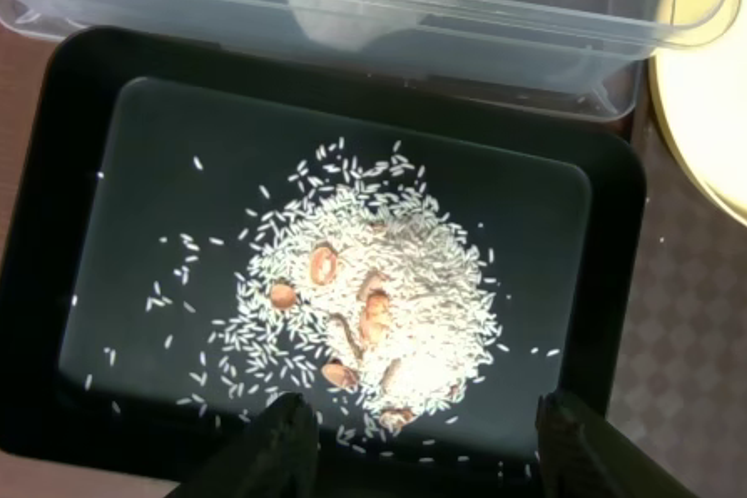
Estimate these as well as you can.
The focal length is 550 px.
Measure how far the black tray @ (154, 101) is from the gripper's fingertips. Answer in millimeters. 240
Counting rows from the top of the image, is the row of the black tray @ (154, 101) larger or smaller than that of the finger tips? smaller
